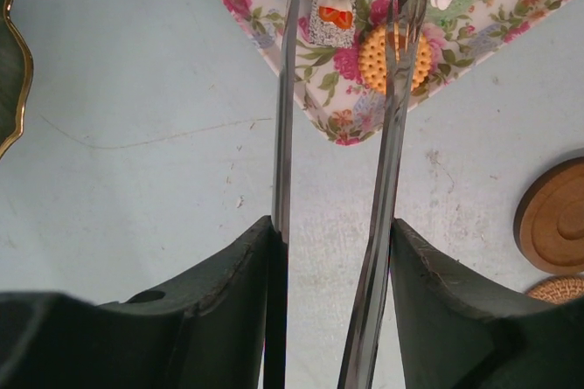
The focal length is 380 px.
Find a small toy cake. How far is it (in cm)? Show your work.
Location: (341, 26)
Opposite edges: (312, 5), (353, 9)
Size in pixels = √((353 - 312)² + (9 - 5)²) = 41 px
Physical size ≈ 2.3 cm
Distance from the camera = focal length × physical size / size in pixels = 380 × 2.3 / 41 = 21.3 cm
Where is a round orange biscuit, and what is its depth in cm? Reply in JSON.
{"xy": [371, 60], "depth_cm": 24.7}
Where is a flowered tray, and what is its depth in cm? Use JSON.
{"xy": [344, 107], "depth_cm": 26.7}
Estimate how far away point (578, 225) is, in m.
0.32
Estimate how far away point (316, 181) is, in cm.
29.0
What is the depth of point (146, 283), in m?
0.31
